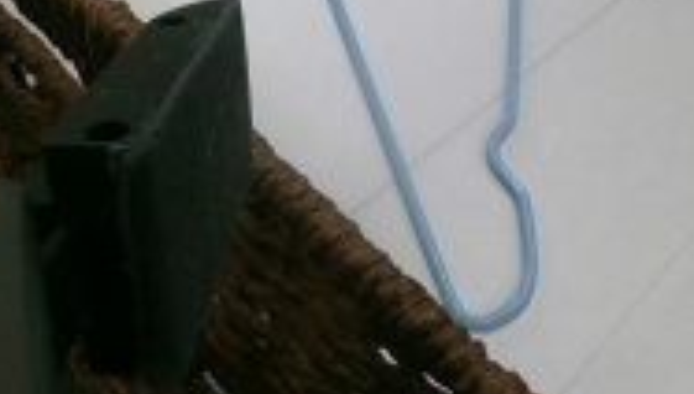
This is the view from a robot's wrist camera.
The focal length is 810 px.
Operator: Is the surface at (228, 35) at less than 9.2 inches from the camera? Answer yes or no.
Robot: yes
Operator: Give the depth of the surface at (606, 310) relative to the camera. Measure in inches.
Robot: around 10.5 inches
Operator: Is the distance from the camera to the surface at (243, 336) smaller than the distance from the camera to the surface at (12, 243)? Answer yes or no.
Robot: no
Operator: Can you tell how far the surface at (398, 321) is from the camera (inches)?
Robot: around 5.3 inches
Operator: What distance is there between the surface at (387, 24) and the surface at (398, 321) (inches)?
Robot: around 8.8 inches
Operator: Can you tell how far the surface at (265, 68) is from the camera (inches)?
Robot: around 12.7 inches
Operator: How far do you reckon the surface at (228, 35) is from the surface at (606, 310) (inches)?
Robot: around 7.9 inches
